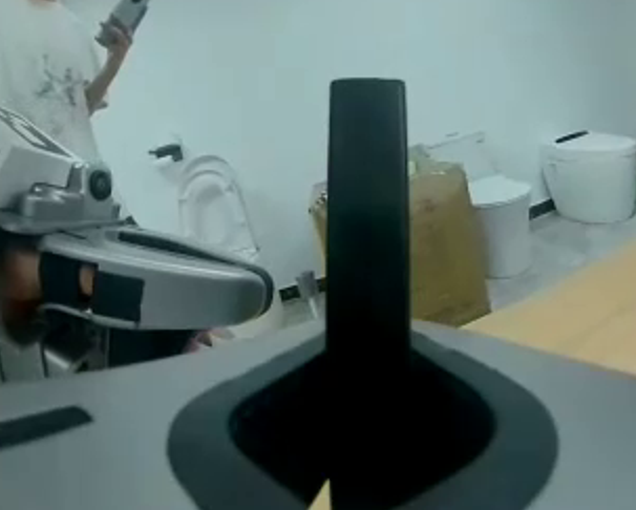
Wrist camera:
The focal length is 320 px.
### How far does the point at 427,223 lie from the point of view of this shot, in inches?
Somewhere near 40 inches.

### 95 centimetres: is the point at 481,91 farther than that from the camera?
Yes.

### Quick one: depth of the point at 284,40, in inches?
Roughly 61 inches.

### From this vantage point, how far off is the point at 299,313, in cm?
The point at 299,313 sits about 184 centimetres away.

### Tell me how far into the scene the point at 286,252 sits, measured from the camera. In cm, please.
Roughly 191 centimetres.

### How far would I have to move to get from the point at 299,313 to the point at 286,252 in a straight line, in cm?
Looks like 36 centimetres.

